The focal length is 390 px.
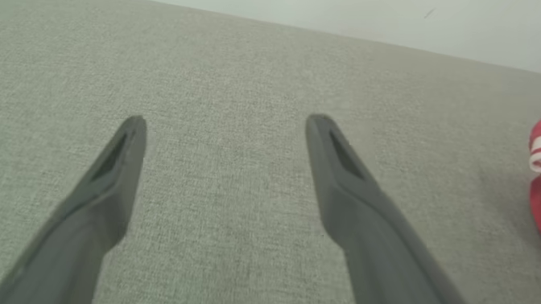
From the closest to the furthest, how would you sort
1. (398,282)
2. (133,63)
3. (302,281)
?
(398,282), (302,281), (133,63)

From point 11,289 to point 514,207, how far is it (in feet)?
0.920

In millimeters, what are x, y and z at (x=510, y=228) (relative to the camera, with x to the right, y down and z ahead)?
(140, 45, 249)

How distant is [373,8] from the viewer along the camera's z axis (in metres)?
0.610

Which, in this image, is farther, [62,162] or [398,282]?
[62,162]

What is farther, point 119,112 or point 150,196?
point 119,112

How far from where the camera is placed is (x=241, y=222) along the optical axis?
0.212 m

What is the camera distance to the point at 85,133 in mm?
233

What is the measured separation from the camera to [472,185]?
0.269 metres

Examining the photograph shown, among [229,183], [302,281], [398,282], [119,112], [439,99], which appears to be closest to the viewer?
[398,282]

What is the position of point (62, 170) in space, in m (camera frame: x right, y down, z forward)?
(-0.117, 0.011, 0.209)

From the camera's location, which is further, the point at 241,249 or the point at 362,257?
the point at 241,249

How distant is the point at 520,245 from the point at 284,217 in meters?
0.137

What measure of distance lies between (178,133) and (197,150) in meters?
0.019

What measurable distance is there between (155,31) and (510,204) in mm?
313

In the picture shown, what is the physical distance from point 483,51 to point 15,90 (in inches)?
26.45

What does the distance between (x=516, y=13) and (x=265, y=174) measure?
58.4cm

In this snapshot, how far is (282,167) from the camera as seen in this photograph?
24.5 cm

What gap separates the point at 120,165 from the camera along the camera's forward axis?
88mm

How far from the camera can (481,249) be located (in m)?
0.233

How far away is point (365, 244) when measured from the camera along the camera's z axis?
7.6 centimetres

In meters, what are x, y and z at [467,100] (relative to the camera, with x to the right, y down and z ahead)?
(0.173, -0.047, 0.363)

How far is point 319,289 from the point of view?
0.197 metres
